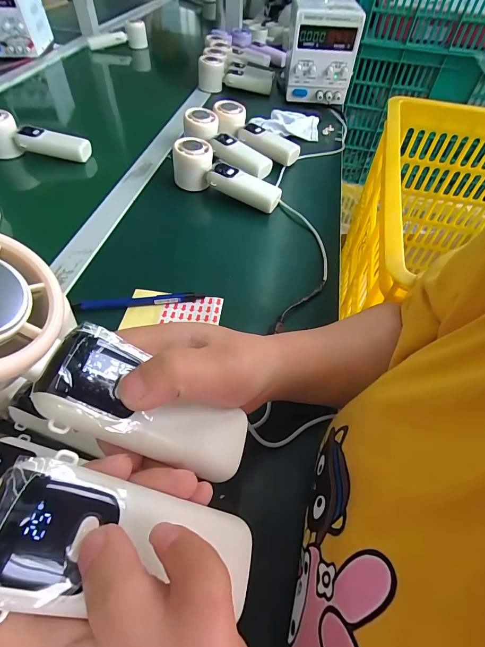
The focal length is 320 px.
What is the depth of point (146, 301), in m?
0.34
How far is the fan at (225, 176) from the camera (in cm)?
46.3
